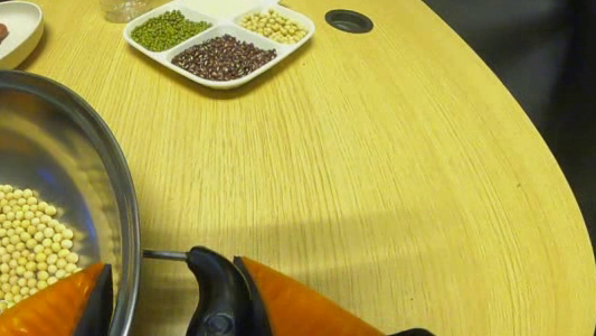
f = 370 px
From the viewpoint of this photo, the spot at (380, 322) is 17.9 cm away.
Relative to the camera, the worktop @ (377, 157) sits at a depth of 25.1 cm.
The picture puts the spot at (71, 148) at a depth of 15.8 cm.
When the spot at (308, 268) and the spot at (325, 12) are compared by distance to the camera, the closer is the spot at (308, 268).
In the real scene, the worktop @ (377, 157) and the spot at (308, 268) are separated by 10.1 cm, point to point.
